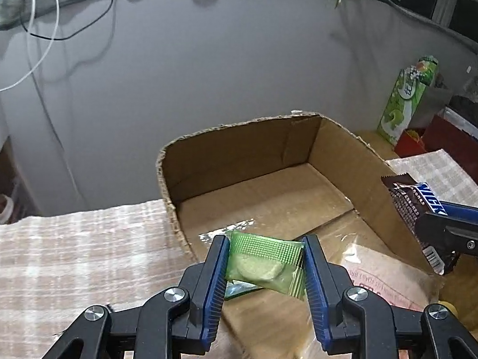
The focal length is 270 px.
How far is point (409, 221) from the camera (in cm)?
15.0
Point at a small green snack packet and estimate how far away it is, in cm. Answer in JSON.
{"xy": [267, 266], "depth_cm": 11.2}
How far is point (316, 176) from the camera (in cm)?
27.4
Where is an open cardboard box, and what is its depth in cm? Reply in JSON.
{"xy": [253, 144], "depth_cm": 23.5}
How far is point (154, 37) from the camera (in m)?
0.453
